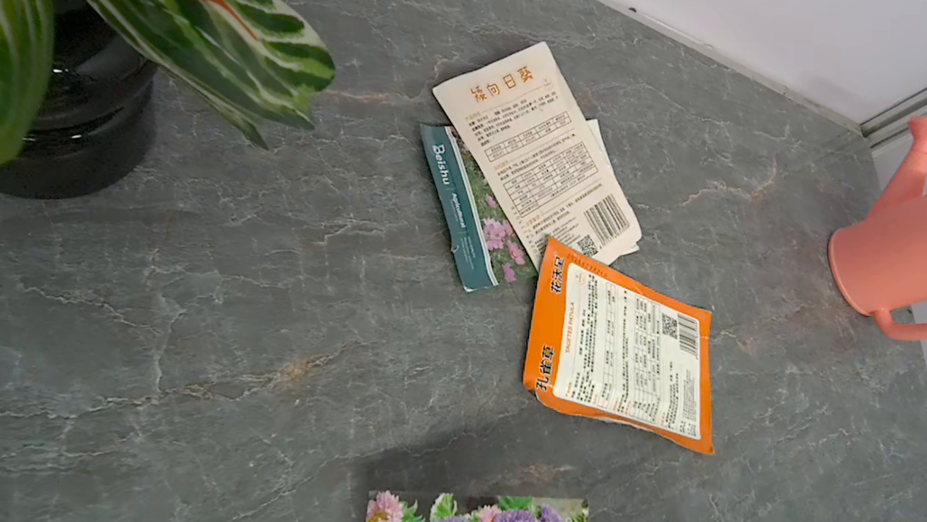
The span of the orange packet from edge to edge is 4.2 inches.
In camera coordinates, the orange packet has a depth of 16.8 inches.
